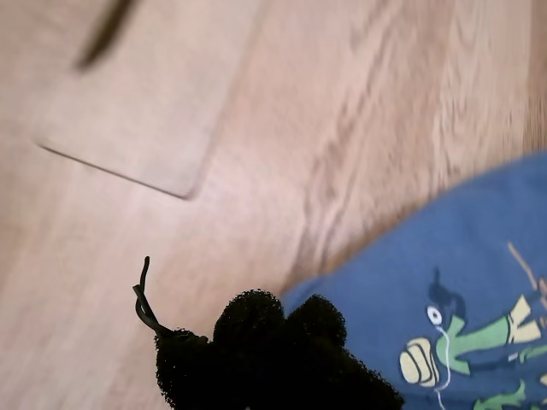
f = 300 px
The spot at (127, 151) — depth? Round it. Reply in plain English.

Around 0.15 m.

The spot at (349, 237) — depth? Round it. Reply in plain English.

Around 0.18 m.

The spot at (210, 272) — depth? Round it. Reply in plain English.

Around 0.16 m.

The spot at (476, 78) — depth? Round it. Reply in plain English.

Around 0.20 m.

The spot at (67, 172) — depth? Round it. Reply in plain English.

Around 0.15 m.

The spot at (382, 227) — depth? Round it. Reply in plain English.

Around 0.18 m.

